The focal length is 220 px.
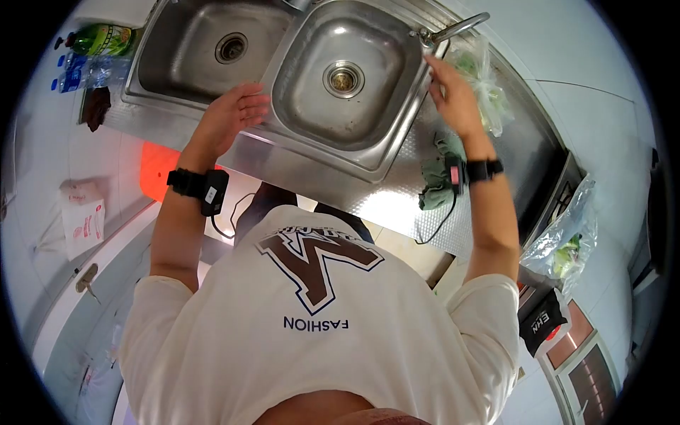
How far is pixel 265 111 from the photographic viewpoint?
0.365 metres

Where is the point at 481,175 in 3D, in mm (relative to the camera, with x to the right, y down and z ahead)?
(233, -71, 280)

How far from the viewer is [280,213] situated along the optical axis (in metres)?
0.474

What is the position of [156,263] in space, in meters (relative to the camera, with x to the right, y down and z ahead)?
(-0.281, 0.068, 0.252)

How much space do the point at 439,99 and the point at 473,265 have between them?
0.904 ft

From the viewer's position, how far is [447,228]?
540 millimetres

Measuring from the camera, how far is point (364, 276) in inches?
9.37

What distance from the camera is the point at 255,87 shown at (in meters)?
0.299

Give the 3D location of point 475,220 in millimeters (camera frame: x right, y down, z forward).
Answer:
(232, 1, 302)

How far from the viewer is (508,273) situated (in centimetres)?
23.5

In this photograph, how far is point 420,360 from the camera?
0.158 meters

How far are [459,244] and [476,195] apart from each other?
0.309 metres

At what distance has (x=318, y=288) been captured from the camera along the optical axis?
0.736ft

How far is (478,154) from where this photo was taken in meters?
0.270
